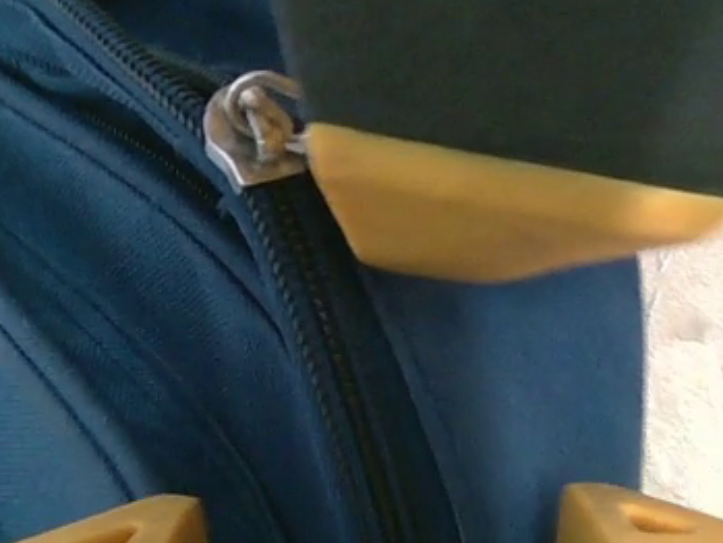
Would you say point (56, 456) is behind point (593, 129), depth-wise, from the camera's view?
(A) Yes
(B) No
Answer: (A)
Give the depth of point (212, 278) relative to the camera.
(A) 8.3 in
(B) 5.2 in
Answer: (B)
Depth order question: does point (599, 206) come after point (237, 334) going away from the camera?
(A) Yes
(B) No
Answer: (B)
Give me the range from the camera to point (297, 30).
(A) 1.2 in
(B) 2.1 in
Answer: (B)
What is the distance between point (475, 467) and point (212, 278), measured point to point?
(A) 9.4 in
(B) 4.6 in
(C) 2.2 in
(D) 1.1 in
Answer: (C)
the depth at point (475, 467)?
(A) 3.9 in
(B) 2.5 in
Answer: (A)
